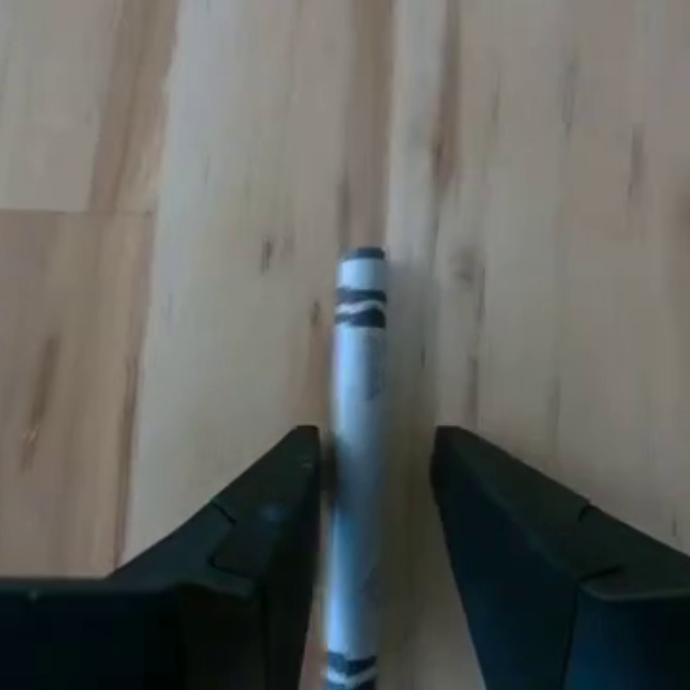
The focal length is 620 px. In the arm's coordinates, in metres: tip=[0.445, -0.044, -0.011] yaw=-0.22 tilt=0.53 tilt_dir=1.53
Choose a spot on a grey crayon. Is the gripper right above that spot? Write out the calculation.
Grey crayon: pixel (361, 386)
Going straight down, the gripper lands at: (389, 458)
Gap right in the picture ≈ -0.005 m
Gap up in the picture ≈ 0.011 m
Picture right, in the arm's axes = (cos(yaw), sin(yaw)) = (cos(-0.22), sin(-0.22)) = (0.976, -0.218)
Picture up, in the arm's axes = (-sin(yaw), cos(yaw)) = (0.218, 0.976)
Move = gap right × picture right + gap up × picture up = -0.005 × (0.976, -0.218) + 0.011 × (0.218, 0.976) = (-0.002, 0.012) m
Goal = tip + move = (0.445, -0.044) + (-0.002, 0.012) = (0.443, -0.032) m
Distance to move = √((-0.002)² + 0.012²) = 0.012 m
Lined up (within 0.02 m)? 0.012 < 0.02, so yes
